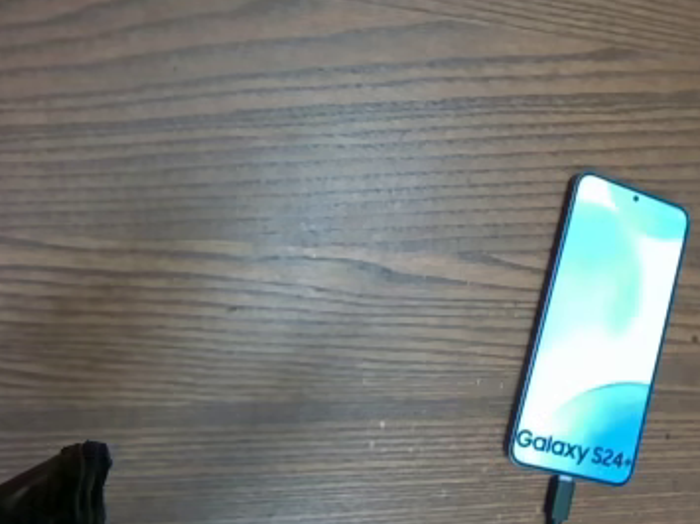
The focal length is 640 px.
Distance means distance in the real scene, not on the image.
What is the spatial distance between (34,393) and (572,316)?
9.88 inches

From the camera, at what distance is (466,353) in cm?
32.0

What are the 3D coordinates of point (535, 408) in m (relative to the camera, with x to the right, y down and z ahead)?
(0.095, 0.075, 0.318)

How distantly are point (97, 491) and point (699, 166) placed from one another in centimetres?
36.1

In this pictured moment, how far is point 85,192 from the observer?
0.947 feet

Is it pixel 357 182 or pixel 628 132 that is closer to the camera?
pixel 357 182

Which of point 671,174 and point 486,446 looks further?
point 671,174

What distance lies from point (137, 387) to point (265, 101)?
140mm

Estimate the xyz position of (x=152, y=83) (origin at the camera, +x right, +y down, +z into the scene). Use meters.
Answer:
(-0.086, -0.079, 0.295)

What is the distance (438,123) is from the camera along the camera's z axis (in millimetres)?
321

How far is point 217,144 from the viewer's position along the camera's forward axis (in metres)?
0.300

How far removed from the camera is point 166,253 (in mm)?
294

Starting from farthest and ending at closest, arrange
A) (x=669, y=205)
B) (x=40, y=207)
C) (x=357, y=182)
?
(x=669, y=205), (x=357, y=182), (x=40, y=207)

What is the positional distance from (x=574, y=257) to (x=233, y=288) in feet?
0.564

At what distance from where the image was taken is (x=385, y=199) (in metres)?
0.314

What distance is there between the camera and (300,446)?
30.3 centimetres

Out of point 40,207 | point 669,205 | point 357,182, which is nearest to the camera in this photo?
point 40,207

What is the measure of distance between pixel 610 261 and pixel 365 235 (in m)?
0.132

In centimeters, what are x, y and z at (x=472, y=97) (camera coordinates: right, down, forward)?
(6.3, -8.5, 32.5)

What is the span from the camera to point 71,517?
0.090 m

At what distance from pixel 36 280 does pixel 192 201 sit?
71 millimetres

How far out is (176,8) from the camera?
298mm

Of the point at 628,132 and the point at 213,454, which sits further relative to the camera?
the point at 628,132
